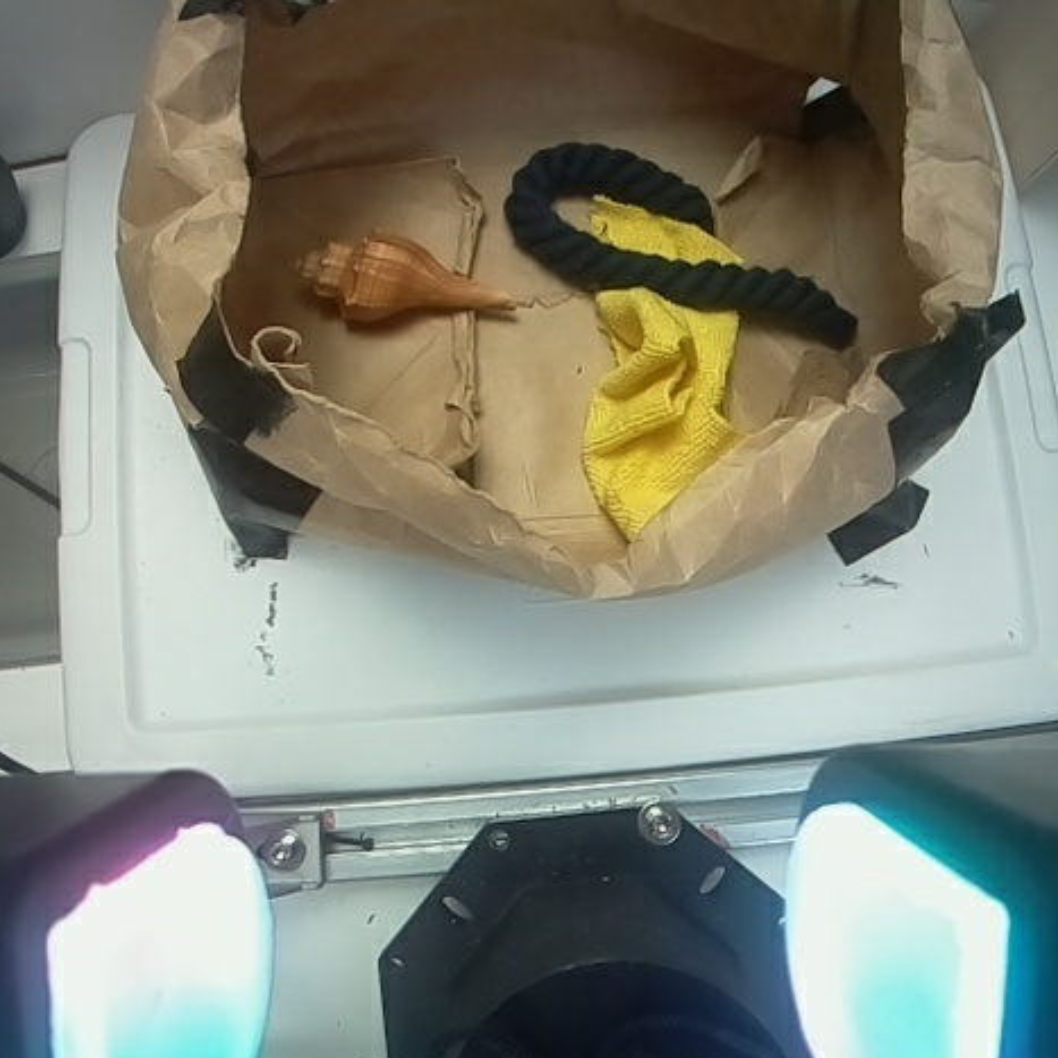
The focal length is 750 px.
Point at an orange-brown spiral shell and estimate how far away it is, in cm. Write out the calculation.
Pixel: (395, 282)
Edge pixels: (402, 237), (413, 315)
Span in pixels = √((413 - 402)² + (315 - 237)²) = 79 px
Real span ≈ 2.9 cm
Distance from the camera = focal length · real span / span in pixels = 750 · 2.9 / 79 = 27.5 cm
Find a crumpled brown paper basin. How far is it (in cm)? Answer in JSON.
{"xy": [173, 205], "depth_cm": 20.3}
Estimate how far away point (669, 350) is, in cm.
25.2
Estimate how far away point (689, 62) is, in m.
0.29
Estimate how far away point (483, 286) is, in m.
0.29
